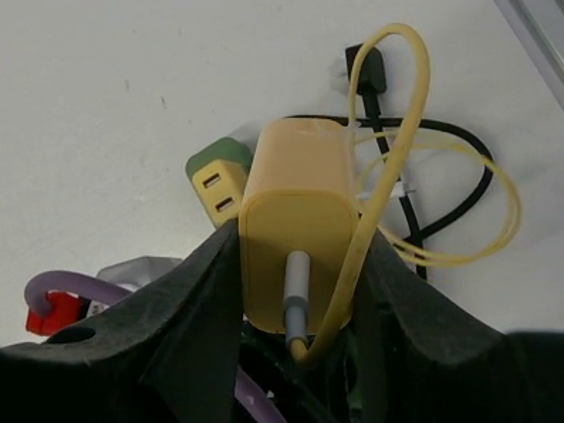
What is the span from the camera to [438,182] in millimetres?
408

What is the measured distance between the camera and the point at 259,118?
1.444 ft

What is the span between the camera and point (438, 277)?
40.5 cm

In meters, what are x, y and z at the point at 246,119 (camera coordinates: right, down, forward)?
(-0.028, -0.073, 0.442)

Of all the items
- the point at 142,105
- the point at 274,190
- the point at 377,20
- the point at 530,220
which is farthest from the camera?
the point at 142,105

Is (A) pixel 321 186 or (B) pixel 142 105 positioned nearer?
(A) pixel 321 186

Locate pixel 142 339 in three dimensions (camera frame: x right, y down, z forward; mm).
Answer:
(-18, 16, 75)

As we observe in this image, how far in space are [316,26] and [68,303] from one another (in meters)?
0.283

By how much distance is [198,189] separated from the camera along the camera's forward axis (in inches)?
14.45

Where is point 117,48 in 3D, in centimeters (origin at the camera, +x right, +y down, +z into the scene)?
(-13.9, -13.8, 47.1)

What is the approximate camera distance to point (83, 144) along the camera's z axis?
47.2 centimetres

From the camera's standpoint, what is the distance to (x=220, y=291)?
96 mm

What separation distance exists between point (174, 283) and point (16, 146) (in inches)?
17.40

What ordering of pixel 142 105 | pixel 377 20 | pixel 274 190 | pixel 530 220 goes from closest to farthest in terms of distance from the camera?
pixel 274 190
pixel 530 220
pixel 377 20
pixel 142 105

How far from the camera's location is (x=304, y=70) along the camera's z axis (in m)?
0.435

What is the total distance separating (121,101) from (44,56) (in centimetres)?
8.6

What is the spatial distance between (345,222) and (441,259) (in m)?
0.298

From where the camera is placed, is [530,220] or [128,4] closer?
[530,220]

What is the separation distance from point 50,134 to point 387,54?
288mm

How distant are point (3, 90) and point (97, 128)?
3.85 inches

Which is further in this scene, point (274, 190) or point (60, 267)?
point (60, 267)

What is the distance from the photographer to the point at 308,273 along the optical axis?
10.4cm

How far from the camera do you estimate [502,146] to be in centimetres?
39.9
